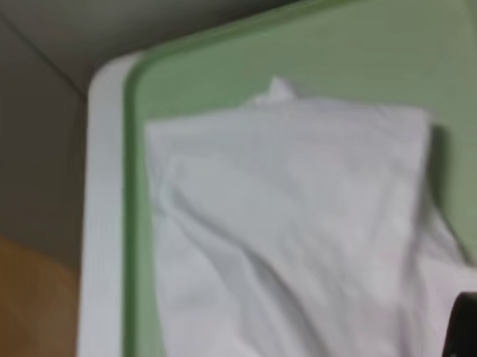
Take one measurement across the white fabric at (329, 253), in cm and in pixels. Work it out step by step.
Physical size ≈ 19.3 cm
Opposite edges: (154, 253), (458, 253)
Size in pixels = 458 - 154 = 304 px
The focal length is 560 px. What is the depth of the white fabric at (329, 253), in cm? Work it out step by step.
Depth = focal length × physical size / size in pixels = 560 × 19.3 / 304 = 35.6 cm
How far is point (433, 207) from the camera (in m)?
0.335
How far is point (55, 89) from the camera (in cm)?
56.1
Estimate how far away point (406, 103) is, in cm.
36.9
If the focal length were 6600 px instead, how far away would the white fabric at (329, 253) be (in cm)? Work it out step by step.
Depth = focal length × physical size / size in pixels = 6600 × 19.3 / 304 = 419.0 cm
